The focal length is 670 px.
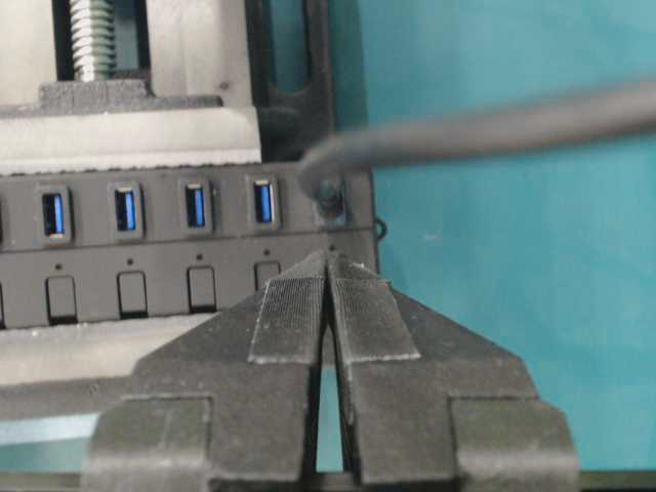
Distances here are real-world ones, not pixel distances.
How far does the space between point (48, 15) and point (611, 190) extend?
22.4 cm

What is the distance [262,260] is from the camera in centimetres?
20.5

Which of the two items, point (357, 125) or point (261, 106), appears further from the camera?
point (357, 125)

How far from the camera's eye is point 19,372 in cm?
19.7

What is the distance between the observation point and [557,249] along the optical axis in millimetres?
273

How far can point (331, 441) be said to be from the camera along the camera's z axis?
0.262 meters

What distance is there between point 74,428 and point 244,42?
15.6 centimetres

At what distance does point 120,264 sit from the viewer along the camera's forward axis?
0.657 ft

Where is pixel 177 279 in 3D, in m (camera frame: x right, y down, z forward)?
(-0.044, 0.007, 0.202)

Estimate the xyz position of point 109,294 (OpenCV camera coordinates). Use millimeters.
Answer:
(-64, 12, 200)

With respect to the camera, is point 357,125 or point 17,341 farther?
point 357,125

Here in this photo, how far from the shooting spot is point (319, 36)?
0.255 m

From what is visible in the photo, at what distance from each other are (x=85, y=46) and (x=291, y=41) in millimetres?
83

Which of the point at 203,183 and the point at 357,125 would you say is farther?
the point at 357,125

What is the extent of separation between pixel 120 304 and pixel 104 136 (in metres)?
0.051

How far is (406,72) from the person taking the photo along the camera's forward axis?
266mm

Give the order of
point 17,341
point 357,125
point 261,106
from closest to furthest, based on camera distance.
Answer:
point 17,341
point 261,106
point 357,125

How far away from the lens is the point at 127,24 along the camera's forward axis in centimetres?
25.2

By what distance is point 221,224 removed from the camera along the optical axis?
20.4 centimetres

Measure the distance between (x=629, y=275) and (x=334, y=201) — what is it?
155 millimetres

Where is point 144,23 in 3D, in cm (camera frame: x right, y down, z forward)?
(-6.6, -8.5, 24.4)

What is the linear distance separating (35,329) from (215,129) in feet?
0.264

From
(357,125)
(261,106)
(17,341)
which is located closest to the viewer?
(17,341)
